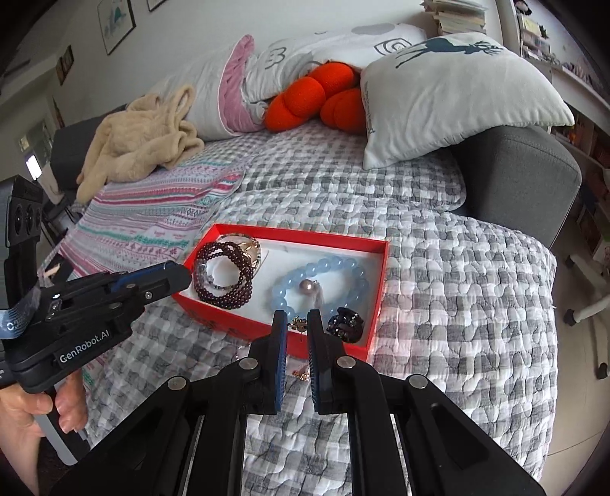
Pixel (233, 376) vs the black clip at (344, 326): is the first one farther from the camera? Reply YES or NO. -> NO
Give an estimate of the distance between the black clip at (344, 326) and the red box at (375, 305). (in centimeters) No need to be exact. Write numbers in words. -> three centimetres
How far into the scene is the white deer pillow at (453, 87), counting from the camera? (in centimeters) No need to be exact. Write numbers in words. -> twenty-one centimetres
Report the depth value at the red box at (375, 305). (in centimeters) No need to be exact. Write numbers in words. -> fifteen centimetres
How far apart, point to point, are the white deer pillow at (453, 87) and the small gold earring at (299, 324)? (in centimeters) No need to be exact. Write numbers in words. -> thirty-seven centimetres
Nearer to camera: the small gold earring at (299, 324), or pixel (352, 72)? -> the small gold earring at (299, 324)
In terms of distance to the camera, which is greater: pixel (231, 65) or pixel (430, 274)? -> pixel (231, 65)
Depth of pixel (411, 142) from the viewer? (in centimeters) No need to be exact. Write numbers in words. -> thirty-one centimetres
